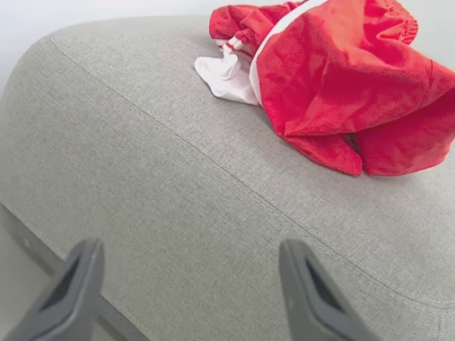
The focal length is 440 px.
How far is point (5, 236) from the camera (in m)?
0.592
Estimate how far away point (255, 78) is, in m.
0.399
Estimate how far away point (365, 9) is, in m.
0.370
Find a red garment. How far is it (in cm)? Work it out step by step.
Position in the image: (349, 83)
Edge pixels: (277, 134), (406, 11)
Size in pixels = √((406 - 277)² + (134 - 11)²) = 178 px
Real size ≈ 14.4 cm
Depth = focal length × real size / size in pixels = 440 × 14.4 / 178 = 35.6 cm
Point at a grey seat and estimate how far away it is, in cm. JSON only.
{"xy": [150, 166], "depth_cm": 37.7}
